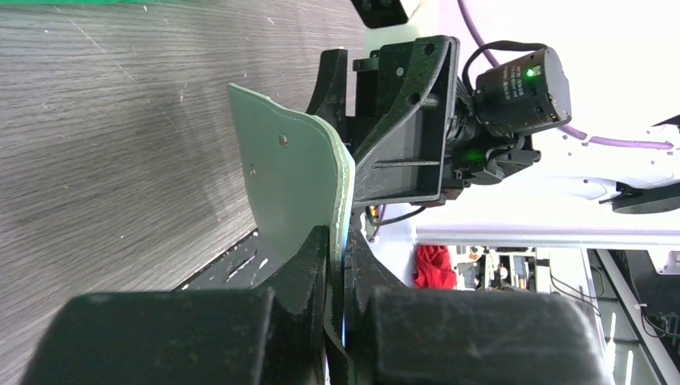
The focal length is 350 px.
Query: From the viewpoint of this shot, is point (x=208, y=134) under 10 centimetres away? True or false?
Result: false
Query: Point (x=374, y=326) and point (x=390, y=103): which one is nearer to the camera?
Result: point (x=374, y=326)
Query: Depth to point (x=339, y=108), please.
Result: approx. 26.6 centimetres
